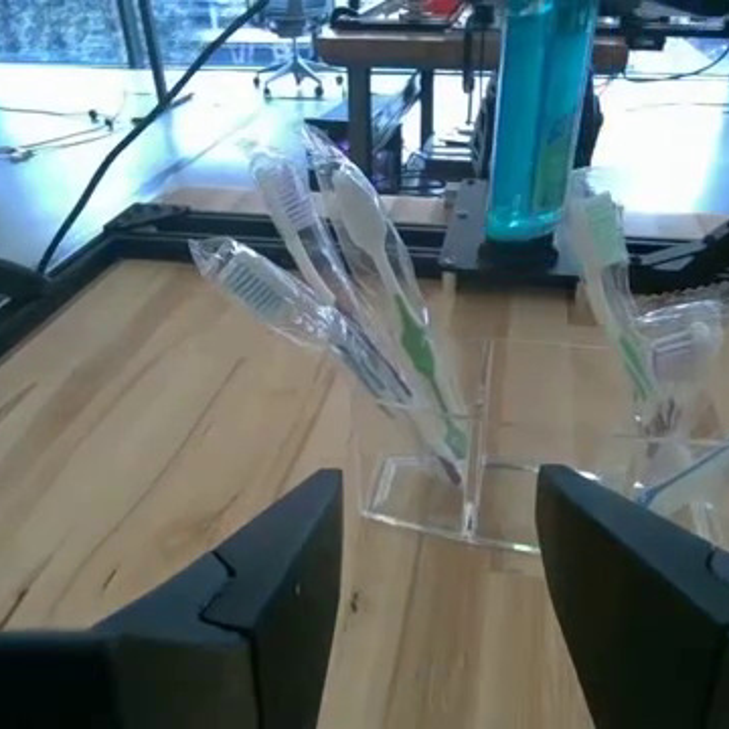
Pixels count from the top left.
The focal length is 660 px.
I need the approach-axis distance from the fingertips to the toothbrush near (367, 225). 138 mm.
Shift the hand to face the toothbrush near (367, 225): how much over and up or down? 18 mm left; 24 mm up.
